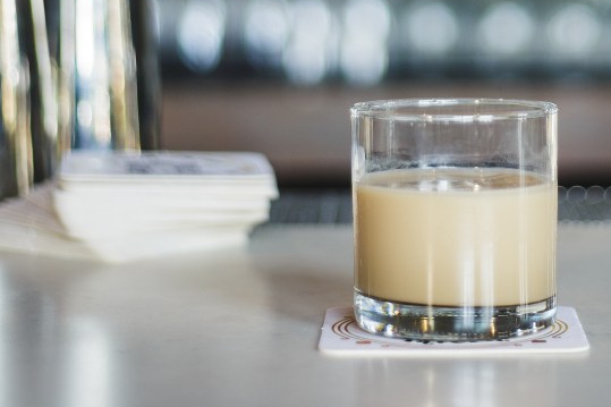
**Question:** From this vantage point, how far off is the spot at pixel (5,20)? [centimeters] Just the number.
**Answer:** 104.6

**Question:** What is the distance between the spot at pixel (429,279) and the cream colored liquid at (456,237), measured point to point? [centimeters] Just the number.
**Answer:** 1.8

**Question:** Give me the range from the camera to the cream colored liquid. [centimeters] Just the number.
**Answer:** 71.5

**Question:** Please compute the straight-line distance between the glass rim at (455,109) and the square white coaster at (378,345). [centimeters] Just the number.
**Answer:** 10.0

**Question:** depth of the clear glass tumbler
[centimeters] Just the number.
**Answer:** 71.5

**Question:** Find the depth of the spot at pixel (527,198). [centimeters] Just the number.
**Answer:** 72.6

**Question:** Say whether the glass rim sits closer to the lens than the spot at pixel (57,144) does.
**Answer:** yep

